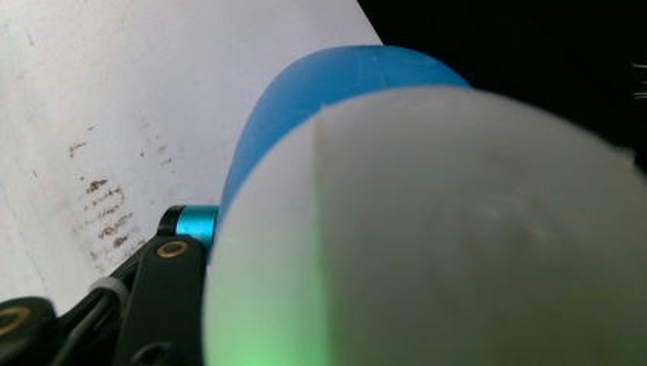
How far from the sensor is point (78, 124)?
0.247 m

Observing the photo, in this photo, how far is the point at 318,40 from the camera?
0.837 feet

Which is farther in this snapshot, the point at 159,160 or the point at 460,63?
the point at 460,63

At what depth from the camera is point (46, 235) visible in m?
0.236

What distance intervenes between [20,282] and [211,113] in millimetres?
179

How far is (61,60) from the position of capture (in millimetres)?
253

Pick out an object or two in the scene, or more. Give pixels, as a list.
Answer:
- blue bottle [336,92]

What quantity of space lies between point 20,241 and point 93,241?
0.053 meters

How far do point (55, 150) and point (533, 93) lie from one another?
388mm

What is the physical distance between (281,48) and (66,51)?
0.167 meters

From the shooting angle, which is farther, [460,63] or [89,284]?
[460,63]

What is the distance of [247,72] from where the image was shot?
25.1 cm

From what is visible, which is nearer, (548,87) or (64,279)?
(64,279)

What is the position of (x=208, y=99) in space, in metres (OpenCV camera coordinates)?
(-0.086, -0.062, 0.249)

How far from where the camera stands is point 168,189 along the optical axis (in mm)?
240

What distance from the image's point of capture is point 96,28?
25.7 centimetres

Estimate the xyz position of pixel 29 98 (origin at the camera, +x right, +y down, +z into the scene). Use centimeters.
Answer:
(-22.2, -6.4, 24.9)

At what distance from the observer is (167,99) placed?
0.816ft
